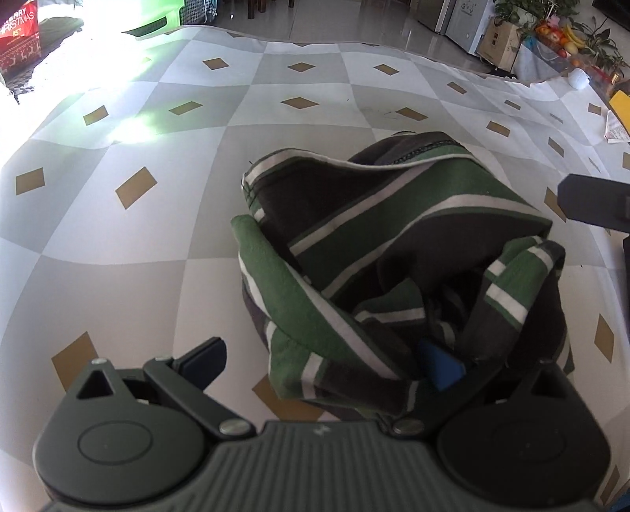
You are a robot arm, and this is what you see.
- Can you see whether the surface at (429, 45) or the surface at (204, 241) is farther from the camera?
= surface at (429, 45)
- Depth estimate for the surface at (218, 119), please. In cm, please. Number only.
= 32.1
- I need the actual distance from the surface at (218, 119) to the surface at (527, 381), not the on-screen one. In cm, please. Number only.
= 39.0
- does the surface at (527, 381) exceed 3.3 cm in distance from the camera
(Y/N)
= Y.
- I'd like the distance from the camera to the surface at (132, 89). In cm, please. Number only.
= 36.0
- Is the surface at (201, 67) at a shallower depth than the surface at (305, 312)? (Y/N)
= N.
